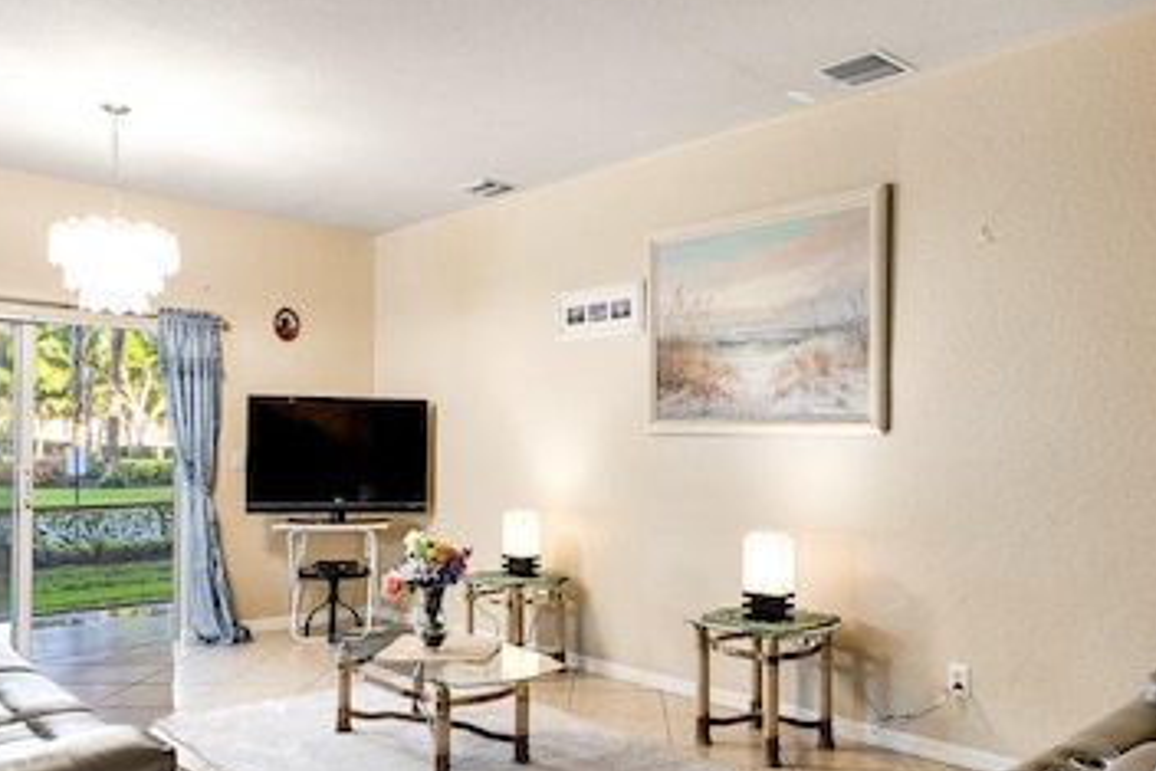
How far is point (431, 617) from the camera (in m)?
3.850
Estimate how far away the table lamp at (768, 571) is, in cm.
393.2
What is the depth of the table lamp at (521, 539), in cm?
513.3
